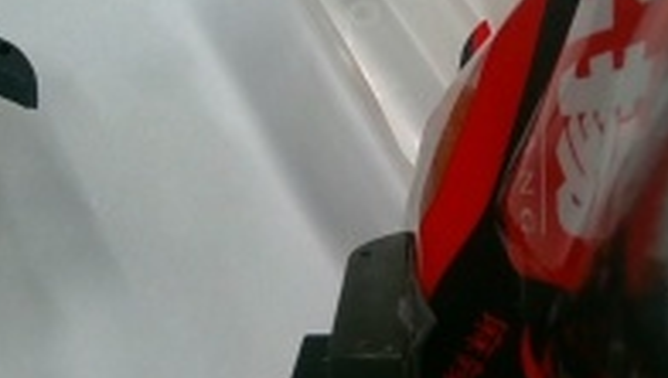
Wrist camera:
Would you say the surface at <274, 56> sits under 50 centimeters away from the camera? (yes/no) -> yes
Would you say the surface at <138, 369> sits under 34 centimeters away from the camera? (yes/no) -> yes
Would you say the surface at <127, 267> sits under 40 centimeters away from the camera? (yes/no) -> yes
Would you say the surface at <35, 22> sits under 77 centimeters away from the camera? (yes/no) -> yes
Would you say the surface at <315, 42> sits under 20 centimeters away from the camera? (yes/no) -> no
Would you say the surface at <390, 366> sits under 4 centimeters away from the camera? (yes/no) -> no
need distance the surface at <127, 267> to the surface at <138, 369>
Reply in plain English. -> Taking depth into account, the surface at <127, 267> and the surface at <138, 369> are 3.7 centimeters apart.
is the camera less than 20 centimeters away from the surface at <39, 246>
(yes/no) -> no
